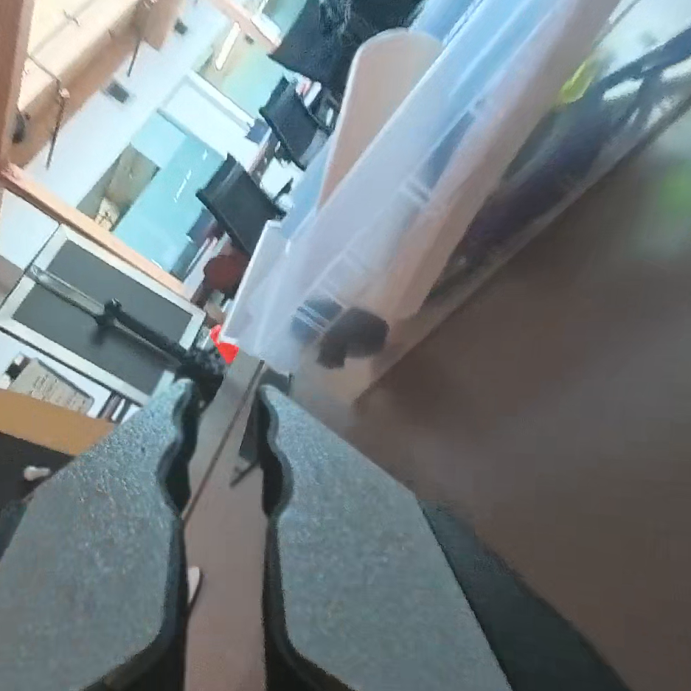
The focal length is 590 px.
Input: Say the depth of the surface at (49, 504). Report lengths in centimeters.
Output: 8.4 centimeters
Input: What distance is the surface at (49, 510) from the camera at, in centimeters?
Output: 8.3 centimeters
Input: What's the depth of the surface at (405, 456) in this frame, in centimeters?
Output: 31.7 centimeters
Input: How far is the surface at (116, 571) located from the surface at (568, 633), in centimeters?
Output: 5.9 centimeters
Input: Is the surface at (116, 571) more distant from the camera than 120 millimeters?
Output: no
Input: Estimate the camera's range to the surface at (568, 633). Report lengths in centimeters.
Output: 7.6 centimeters
